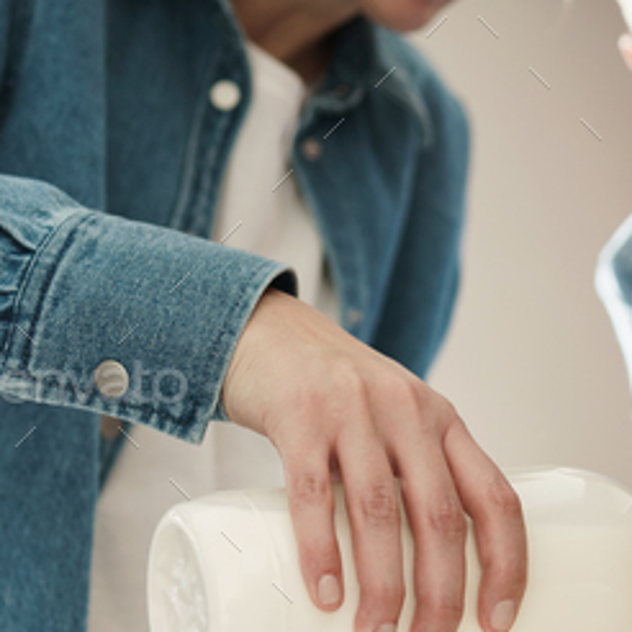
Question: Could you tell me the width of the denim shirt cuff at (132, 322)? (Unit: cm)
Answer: 7.4 centimeters

